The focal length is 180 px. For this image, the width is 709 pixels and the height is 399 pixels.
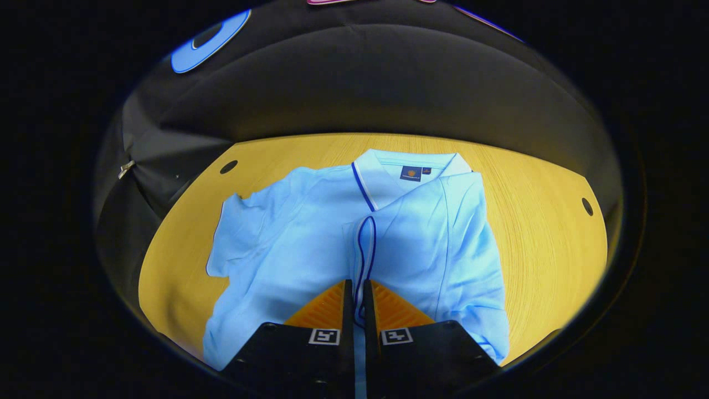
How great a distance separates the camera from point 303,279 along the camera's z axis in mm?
153

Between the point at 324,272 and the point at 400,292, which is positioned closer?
the point at 400,292

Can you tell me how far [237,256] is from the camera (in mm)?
174

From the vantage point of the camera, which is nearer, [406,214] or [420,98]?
[406,214]

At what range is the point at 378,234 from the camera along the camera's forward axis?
0.570 feet

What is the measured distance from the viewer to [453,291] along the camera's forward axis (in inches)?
4.68

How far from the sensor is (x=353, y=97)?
0.855 feet

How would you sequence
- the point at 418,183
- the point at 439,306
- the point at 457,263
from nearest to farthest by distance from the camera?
the point at 439,306 < the point at 457,263 < the point at 418,183

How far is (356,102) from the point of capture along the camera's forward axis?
0.272m

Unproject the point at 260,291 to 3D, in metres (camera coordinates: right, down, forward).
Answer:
(-0.097, 0.102, 0.143)

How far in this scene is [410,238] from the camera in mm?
165

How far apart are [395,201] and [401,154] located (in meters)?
0.107

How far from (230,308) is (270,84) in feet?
1.355

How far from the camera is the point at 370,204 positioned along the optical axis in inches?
8.15

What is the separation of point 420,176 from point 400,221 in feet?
0.312

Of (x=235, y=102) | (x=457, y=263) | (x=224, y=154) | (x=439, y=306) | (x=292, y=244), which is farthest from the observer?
(x=224, y=154)

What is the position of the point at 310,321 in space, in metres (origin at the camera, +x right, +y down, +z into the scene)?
(-0.026, 0.077, 0.079)

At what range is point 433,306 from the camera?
0.114m

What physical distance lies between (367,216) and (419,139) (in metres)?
0.220

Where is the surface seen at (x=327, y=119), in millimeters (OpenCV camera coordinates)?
(-56, -195, 323)

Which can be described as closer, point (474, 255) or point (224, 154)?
point (474, 255)

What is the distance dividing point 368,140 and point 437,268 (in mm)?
275

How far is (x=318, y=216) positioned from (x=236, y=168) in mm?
279
